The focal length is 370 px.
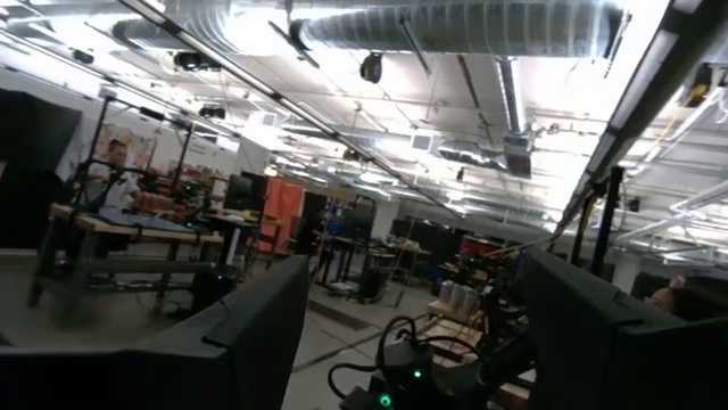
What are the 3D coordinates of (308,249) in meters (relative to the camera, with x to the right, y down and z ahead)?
(-0.907, 0.663, 5.831)

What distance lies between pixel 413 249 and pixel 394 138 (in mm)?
1808

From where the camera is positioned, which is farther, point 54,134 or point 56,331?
point 54,134

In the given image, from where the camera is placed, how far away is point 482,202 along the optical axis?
5.719m

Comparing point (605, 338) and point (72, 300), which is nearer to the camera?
point (605, 338)

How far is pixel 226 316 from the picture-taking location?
0.226ft

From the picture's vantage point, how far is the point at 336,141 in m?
5.936

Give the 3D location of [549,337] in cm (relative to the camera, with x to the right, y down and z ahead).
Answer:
(4.4, 3.1, 8.7)

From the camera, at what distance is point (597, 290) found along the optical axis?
0.075 m

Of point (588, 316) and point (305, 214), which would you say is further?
point (305, 214)

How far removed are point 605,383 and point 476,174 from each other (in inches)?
234.09

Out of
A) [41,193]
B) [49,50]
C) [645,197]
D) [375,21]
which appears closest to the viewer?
[375,21]

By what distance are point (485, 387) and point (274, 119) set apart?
5.799 m

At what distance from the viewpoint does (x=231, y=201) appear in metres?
4.475

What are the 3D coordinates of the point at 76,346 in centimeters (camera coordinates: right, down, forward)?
(-205.6, 98.5, 258.5)

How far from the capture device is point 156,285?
3.757 meters

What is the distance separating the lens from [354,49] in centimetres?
295.6

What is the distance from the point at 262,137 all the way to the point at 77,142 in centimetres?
240.2

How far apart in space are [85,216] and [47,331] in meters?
0.885

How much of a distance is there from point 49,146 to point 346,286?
4.155 m

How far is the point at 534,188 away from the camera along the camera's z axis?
5573mm

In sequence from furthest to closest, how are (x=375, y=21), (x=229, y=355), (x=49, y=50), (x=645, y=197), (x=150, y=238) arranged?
1. (x=645, y=197)
2. (x=49, y=50)
3. (x=150, y=238)
4. (x=375, y=21)
5. (x=229, y=355)

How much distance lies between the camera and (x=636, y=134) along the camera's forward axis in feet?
7.542
